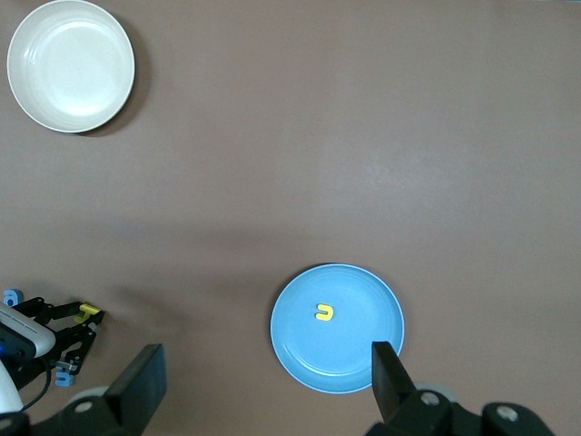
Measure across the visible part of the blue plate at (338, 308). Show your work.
Actual size ~ 19.8 cm
Edges: (292, 376), (379, 278)
Apparent size = sqrt((379 - 292)**2 + (376 - 278)**2) = 131 px
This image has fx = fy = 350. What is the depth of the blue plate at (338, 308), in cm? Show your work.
Depth = focal length * actual size / apparent size = 350 * 19.8 / 131 = 52.9 cm
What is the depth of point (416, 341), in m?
0.539
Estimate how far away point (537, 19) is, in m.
0.510
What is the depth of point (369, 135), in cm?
53.1
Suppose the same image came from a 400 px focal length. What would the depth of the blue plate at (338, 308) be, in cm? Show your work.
Depth = focal length * actual size / apparent size = 400 * 19.8 / 131 = 60.5 cm
